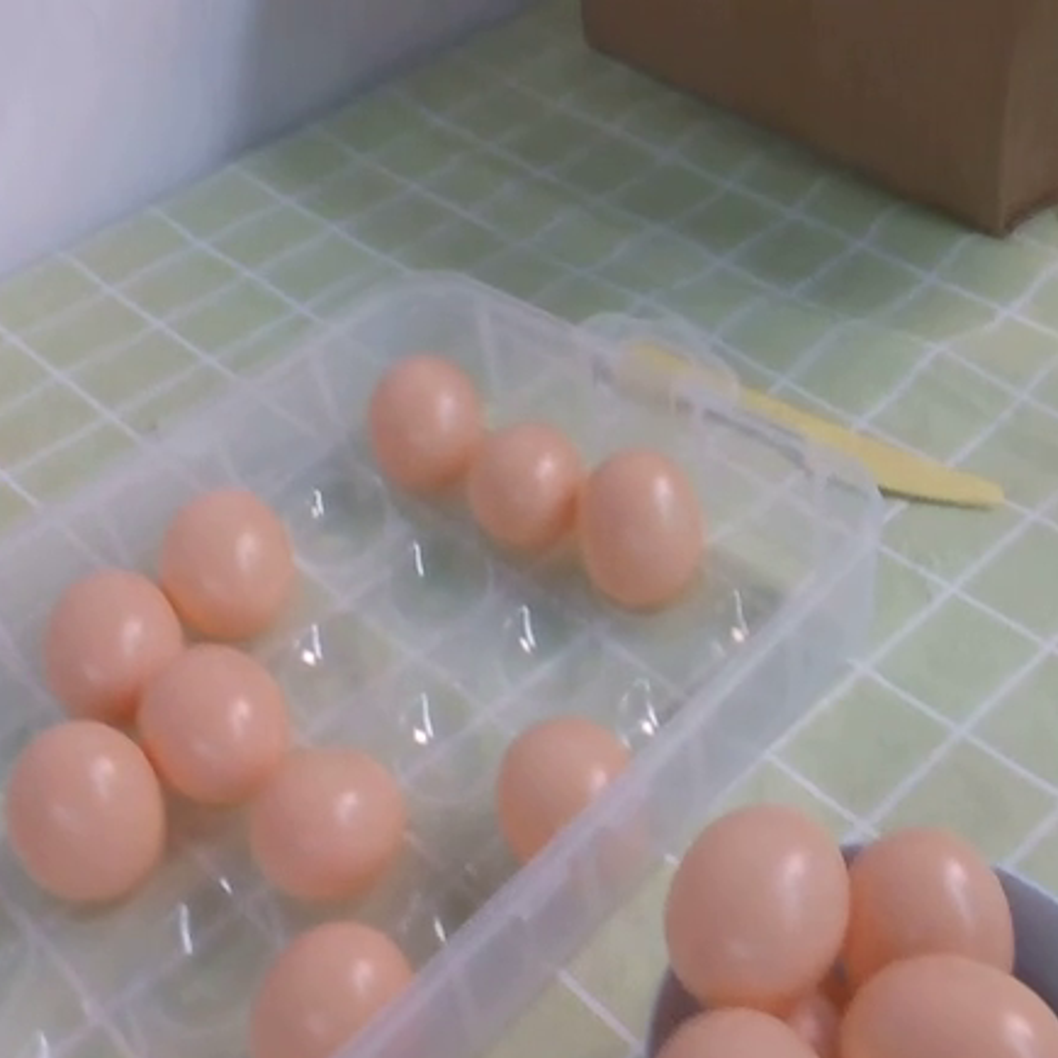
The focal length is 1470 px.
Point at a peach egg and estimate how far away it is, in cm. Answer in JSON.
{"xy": [113, 631], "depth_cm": 46.1}
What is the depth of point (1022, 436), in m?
0.554
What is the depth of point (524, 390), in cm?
56.7
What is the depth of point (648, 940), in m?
0.417
